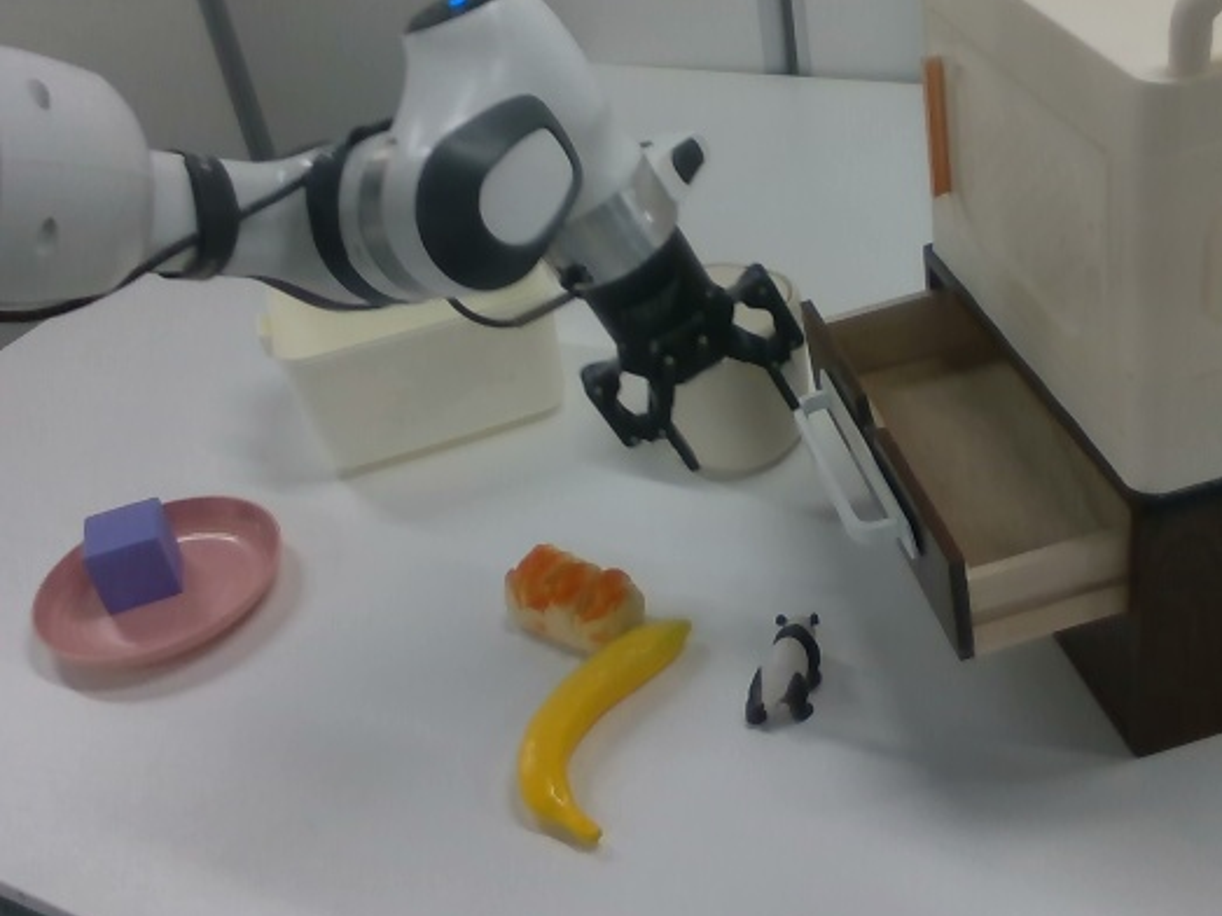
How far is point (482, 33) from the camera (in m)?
0.75
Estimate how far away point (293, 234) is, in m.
0.78
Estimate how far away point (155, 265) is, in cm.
70.7
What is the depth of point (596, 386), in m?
0.91
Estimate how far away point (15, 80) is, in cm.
54.6
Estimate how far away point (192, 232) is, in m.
0.72
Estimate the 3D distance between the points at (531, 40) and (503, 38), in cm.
1.7
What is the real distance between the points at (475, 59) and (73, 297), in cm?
25.2
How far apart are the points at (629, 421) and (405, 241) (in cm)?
24.6
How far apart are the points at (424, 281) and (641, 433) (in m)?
0.23
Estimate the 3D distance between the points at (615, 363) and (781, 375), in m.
0.11
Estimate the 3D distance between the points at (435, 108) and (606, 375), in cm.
23.7
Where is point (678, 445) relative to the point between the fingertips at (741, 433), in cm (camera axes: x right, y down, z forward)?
-4.2, 0.7, -2.3
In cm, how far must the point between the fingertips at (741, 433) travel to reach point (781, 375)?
5.4
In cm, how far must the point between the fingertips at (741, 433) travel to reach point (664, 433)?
6.1
